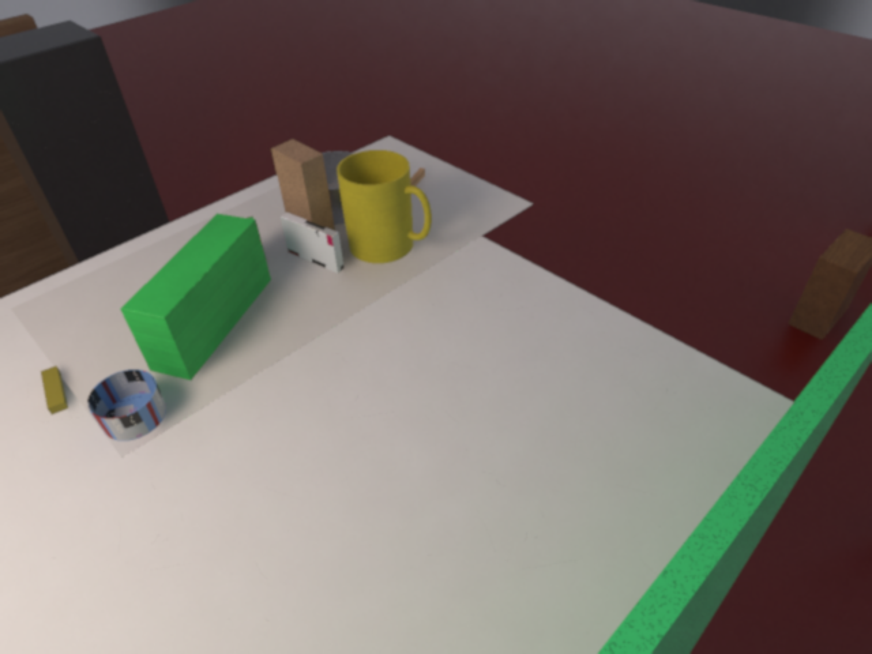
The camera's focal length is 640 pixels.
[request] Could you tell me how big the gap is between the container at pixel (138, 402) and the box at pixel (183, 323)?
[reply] 2.8 centimeters
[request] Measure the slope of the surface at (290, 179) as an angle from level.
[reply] 90°
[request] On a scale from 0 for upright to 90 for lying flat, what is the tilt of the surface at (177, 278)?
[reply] 90°
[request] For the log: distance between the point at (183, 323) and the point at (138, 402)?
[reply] 10.2 centimeters
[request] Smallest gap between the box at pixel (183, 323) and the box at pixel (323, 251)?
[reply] 5.8 centimeters
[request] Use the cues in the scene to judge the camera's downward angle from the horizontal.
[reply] 43°
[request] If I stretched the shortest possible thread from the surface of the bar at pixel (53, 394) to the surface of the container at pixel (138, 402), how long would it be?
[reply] 4.6 centimeters
